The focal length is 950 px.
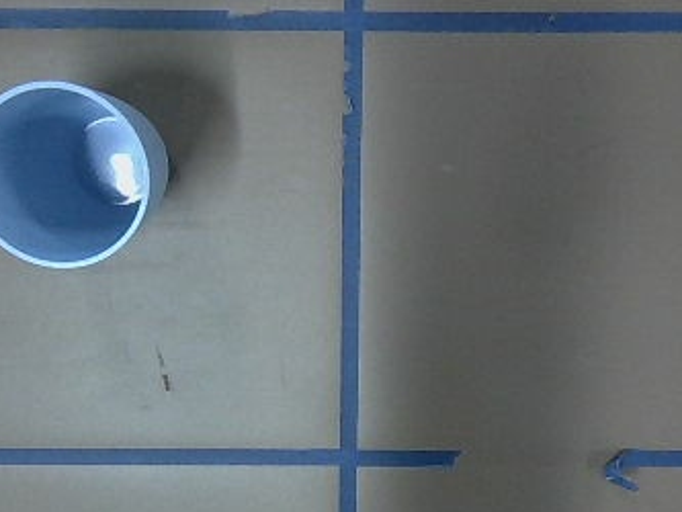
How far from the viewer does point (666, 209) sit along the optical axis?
1.661 feet

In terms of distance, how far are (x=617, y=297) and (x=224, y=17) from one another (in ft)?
0.838

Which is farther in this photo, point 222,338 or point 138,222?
point 222,338

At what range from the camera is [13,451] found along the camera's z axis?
0.532m

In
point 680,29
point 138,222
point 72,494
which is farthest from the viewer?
point 72,494

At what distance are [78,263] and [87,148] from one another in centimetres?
11.3

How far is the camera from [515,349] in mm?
520

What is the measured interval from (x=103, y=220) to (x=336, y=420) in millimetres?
167

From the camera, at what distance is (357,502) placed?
53.5cm

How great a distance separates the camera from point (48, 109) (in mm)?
456

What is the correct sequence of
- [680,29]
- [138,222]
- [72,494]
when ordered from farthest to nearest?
1. [72,494]
2. [680,29]
3. [138,222]

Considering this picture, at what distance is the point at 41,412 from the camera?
0.528 m

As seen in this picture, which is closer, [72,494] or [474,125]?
[474,125]

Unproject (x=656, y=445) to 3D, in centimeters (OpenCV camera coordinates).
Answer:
(17.9, 10.7, 52.8)

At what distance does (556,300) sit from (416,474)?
12.6 centimetres

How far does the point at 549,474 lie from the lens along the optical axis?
53.1 centimetres

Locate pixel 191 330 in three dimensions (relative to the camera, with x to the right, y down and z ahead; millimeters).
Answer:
(-82, 41, 520)

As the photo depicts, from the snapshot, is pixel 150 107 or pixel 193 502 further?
pixel 193 502

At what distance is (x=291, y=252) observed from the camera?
0.512m

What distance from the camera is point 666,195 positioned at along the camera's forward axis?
505 mm

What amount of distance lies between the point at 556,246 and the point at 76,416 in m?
0.281

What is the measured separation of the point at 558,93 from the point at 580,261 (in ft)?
0.294

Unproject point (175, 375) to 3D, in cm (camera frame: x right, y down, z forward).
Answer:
(-9.2, 6.7, 52.4)
